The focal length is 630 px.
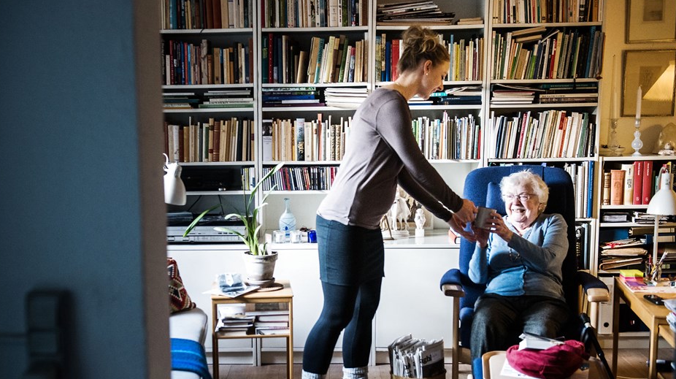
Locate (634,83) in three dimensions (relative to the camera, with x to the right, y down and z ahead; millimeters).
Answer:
(1790, -640, 3874)

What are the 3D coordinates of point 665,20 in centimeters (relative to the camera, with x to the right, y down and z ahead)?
(196, -101, 384)

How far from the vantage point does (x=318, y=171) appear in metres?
3.66

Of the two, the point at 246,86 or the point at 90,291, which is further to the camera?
the point at 246,86

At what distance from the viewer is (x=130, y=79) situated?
3.56 ft

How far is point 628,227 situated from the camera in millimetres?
3765

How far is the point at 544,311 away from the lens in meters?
2.64

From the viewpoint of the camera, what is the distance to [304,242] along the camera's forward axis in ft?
11.6

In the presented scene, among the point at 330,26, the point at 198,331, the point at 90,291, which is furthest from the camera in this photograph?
the point at 330,26

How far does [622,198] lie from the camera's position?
3741 mm

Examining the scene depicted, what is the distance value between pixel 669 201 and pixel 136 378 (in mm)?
2652

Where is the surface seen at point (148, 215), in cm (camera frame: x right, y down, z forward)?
(-35, 5, 114)

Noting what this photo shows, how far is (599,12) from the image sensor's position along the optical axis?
3572 mm

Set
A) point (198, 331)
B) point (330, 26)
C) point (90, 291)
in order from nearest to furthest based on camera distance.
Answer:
point (90, 291) < point (198, 331) < point (330, 26)

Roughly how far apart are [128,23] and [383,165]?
1.46m

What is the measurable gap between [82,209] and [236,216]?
2.48 metres

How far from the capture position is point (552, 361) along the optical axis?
2.03 meters

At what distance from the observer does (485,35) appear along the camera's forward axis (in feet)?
11.8

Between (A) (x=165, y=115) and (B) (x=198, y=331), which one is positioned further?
(A) (x=165, y=115)

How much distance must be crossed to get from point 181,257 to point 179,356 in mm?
1260

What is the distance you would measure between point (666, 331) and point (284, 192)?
205cm

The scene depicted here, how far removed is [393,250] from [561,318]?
3.46 feet

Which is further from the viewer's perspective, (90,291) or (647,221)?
(647,221)
